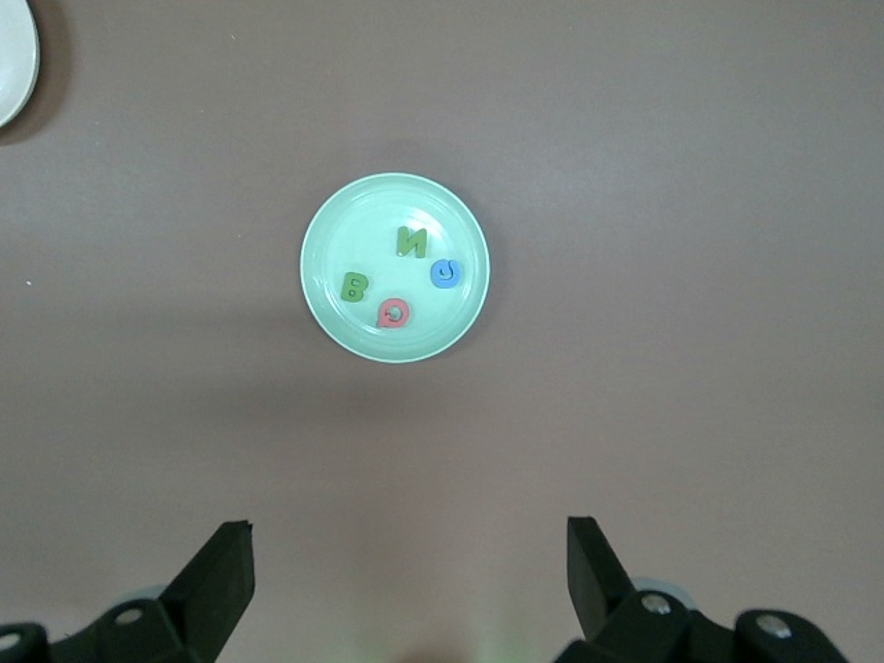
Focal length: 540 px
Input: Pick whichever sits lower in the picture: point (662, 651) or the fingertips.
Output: Point (662, 651).
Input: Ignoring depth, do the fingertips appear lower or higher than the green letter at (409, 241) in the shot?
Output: Lower.
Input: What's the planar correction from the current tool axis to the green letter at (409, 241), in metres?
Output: Left by 0.023 m, up by 0.111 m.
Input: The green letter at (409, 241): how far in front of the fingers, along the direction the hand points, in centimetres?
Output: 42.7 cm.
